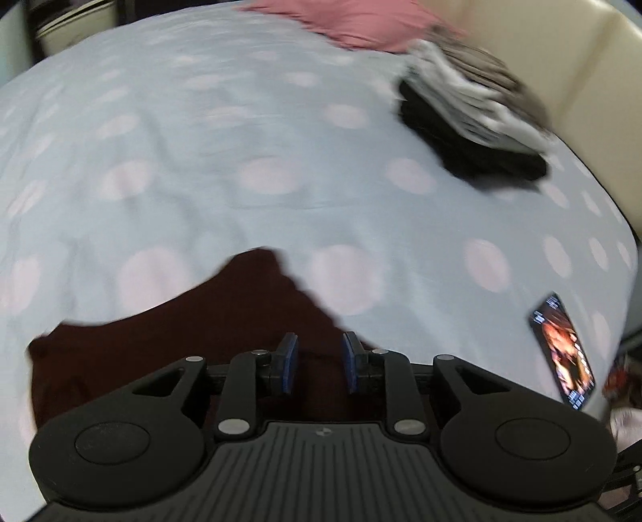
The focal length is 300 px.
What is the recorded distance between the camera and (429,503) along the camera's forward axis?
4.0 cm

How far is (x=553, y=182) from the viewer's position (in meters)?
0.471

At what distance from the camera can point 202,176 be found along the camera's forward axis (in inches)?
12.05

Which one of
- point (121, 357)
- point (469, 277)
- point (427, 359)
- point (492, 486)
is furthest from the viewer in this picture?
point (469, 277)

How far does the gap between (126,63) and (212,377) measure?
780 millimetres

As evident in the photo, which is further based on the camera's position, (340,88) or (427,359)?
(340,88)

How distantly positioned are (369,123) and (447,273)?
265mm

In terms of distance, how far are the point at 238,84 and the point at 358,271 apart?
1.311 feet

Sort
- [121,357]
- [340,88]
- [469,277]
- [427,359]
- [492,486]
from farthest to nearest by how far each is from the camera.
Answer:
1. [340,88]
2. [469,277]
3. [427,359]
4. [121,357]
5. [492,486]

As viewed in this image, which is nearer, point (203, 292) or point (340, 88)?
point (203, 292)

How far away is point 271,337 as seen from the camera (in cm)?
21.6

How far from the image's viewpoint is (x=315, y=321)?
0.225 meters

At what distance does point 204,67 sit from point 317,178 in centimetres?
39.8

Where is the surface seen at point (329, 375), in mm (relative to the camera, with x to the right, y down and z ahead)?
(4, 72, 196)

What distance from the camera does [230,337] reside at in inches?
8.45

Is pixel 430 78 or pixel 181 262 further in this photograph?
pixel 430 78

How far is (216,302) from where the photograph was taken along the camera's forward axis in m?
0.228

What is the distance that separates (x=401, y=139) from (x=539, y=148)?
0.748ft

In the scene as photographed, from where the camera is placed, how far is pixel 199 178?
0.998ft

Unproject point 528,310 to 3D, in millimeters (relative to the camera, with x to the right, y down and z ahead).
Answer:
(242, 49, 292)

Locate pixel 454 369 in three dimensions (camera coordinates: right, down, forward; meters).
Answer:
(0.041, 0.032, 0.085)

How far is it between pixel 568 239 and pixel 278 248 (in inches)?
18.65

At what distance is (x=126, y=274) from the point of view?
23.1 cm
